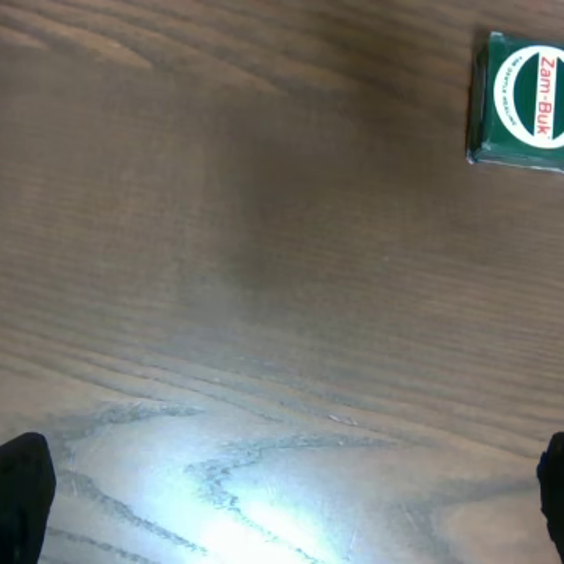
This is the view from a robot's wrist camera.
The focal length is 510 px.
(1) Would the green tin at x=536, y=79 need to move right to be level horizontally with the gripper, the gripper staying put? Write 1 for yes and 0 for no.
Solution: 0
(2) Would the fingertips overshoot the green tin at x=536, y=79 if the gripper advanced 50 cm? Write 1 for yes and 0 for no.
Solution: 1
